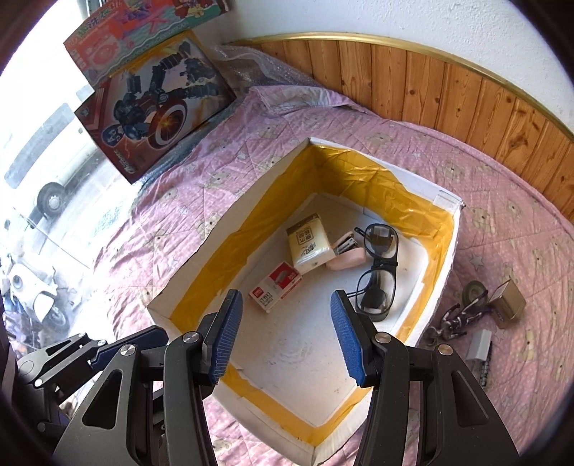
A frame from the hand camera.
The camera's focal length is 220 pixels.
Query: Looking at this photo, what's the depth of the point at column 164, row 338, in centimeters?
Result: 12.5 centimeters
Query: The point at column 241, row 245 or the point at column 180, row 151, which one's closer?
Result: The point at column 241, row 245
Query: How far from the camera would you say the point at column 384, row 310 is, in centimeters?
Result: 25.5 centimeters
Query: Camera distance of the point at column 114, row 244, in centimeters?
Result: 42.6 centimeters
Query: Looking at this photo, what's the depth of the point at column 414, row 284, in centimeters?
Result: 26.8 centimeters
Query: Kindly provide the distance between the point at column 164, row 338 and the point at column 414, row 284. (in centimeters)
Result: 30.1 centimeters
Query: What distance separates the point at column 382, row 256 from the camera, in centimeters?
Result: 29.3 centimeters
